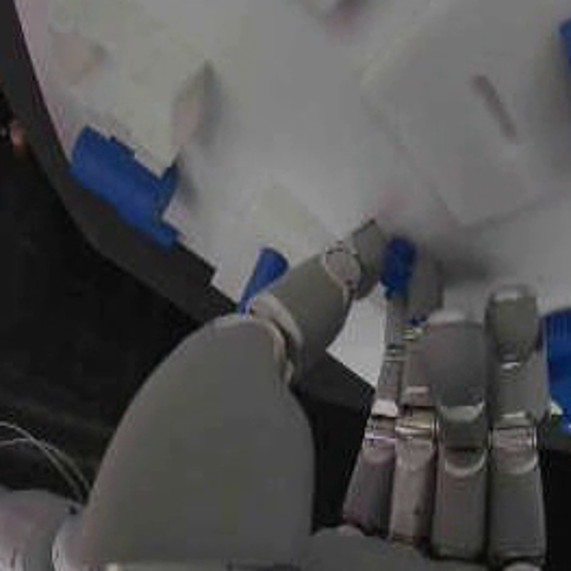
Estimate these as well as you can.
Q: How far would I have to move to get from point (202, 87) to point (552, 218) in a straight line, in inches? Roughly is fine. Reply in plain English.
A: The actual distance between point (202, 87) and point (552, 218) is close to 5 inches.
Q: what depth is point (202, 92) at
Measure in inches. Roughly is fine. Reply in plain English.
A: The distance between the lens and point (202, 92) is 4 inches.
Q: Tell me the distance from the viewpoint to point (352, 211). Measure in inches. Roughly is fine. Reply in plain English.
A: From the lens, point (352, 211) is about 5 inches away.
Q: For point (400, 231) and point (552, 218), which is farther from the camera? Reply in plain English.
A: In terms of distance to the camera, between point (400, 231) and point (552, 218) the larger belongs to point (400, 231).
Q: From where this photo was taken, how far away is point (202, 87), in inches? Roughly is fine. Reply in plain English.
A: From the viewpoint of this photo, point (202, 87) is 4 inches away.
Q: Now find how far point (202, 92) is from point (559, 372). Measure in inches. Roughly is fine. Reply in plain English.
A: Point (559, 372) and point (202, 92) sit about 7 inches from each other.
